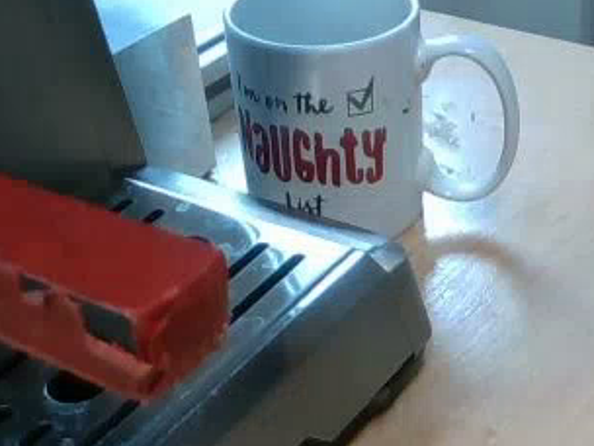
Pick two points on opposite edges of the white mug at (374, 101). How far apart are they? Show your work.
Actual size ~ 11.6 cm
Endpoints: (239, 114), (513, 89)
Apparent size = sqrt((513 - 239)**2 + (114 - 89)**2) = 275 px
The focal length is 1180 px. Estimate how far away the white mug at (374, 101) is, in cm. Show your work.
Distance = focal length * actual size / apparent size = 1180 * 11.6 / 275 = 49.8 cm
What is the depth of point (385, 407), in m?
0.442
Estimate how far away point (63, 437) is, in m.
0.350
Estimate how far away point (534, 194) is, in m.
0.560
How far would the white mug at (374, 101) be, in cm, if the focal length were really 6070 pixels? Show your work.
Distance = focal length * actual size / apparent size = 6070 * 11.6 / 275 = 256.0 cm
